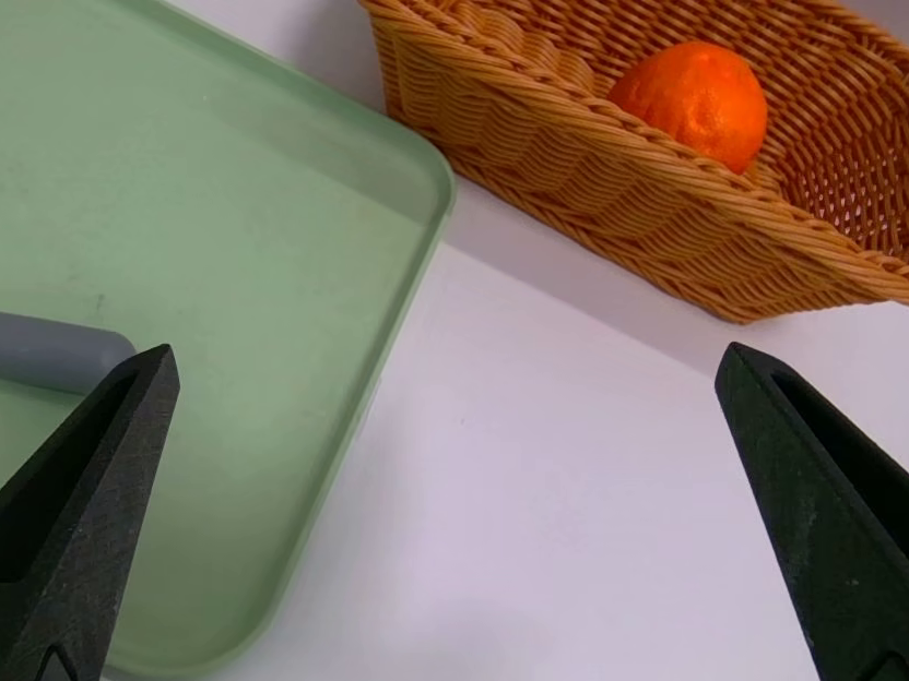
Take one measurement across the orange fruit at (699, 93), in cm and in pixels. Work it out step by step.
Real span ≈ 6.3 cm
Opposite edges: (643, 61), (765, 130)
Span in the image = sqrt((765 - 643)^2 + (130 - 61)^2) = 140 px
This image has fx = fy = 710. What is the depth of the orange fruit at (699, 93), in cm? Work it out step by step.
Distance from the camera = focal length * real span / span in the image = 710 * 6.3 / 140 = 31.9 cm
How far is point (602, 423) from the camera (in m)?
0.317
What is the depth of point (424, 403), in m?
0.295
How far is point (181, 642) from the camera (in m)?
0.227
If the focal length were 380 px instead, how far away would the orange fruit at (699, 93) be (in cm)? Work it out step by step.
Distance from the camera = focal length * real span / span in the image = 380 * 6.3 / 140 = 17.1 cm
